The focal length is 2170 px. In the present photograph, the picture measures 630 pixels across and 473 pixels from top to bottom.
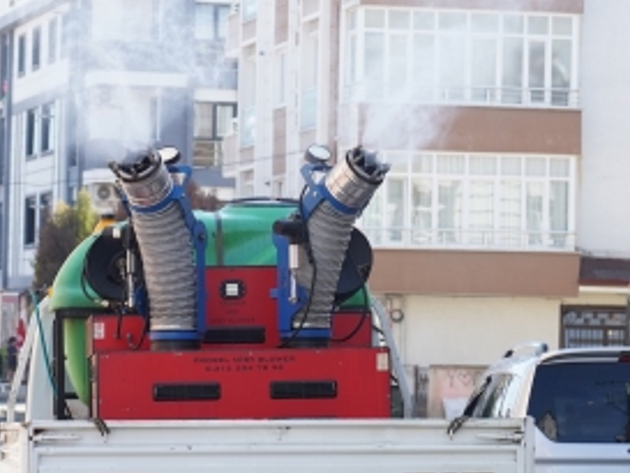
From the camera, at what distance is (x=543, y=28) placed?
42494mm

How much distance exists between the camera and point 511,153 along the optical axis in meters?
42.4

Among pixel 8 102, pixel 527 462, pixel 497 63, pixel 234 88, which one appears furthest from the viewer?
pixel 8 102

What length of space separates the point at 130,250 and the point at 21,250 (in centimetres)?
6277

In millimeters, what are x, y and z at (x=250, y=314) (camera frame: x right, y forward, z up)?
(-325, 10922, -395)

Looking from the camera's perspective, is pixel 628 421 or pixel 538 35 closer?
pixel 628 421

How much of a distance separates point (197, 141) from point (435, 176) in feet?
28.3

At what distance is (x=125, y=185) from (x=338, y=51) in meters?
32.6

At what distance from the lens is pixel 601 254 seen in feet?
147

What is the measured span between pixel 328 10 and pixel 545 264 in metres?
6.61

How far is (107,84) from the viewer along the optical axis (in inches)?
1006

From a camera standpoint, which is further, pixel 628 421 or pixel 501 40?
pixel 501 40

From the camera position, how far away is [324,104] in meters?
41.9

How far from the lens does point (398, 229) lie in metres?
42.7

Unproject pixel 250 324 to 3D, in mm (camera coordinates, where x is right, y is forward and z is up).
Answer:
(-324, 10898, -441)

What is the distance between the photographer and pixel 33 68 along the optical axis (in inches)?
2088

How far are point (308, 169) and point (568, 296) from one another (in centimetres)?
3279

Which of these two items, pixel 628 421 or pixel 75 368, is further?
pixel 628 421

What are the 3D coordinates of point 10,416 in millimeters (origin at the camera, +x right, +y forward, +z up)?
(-1703, 12041, -1009)

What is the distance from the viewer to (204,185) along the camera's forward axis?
5018 cm

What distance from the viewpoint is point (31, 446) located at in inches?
363

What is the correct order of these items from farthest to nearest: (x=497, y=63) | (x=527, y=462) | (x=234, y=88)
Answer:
(x=234, y=88) → (x=497, y=63) → (x=527, y=462)

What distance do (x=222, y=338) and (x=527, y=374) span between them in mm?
3480
